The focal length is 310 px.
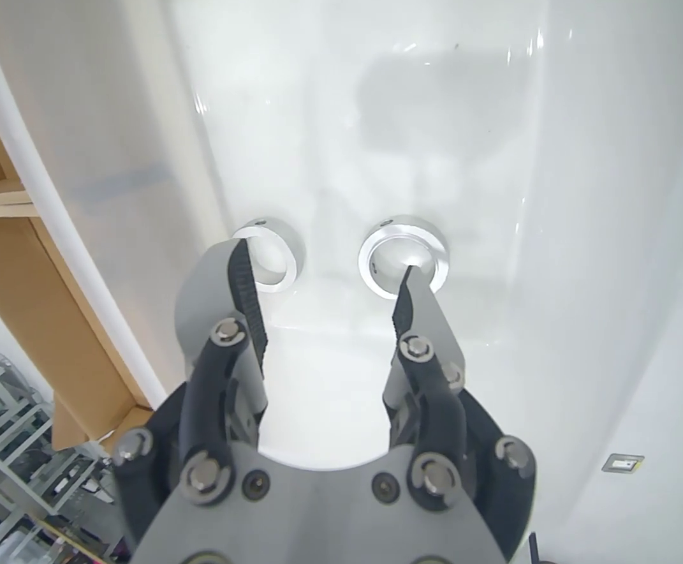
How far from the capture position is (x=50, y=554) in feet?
8.58

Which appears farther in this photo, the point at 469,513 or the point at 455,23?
the point at 455,23

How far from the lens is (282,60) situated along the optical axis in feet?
0.48

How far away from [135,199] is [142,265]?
0.04 metres

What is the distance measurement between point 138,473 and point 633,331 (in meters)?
0.23

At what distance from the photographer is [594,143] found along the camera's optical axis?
0.428 feet

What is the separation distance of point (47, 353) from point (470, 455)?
424 millimetres

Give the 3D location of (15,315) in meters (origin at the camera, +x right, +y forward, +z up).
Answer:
(-0.330, 0.271, -0.035)

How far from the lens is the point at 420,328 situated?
0.10 metres

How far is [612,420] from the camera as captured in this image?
0.20 m

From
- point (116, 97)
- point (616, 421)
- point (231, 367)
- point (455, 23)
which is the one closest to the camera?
point (231, 367)

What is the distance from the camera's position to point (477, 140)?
0.14m

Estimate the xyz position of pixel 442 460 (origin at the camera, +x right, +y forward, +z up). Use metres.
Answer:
(0.020, 0.063, -0.036)

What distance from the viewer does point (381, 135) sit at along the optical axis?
15.3 cm

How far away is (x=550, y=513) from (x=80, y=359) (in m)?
0.51

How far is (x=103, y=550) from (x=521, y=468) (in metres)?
4.35

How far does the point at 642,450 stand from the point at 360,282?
22.8 centimetres

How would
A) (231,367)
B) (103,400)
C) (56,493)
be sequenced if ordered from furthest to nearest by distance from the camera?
(56,493), (103,400), (231,367)

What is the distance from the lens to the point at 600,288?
0.16 metres

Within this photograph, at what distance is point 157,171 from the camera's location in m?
0.18

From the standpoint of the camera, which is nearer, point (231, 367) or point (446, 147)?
point (231, 367)

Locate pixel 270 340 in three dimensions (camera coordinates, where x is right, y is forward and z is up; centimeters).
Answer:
(-6.0, 25.6, -4.9)
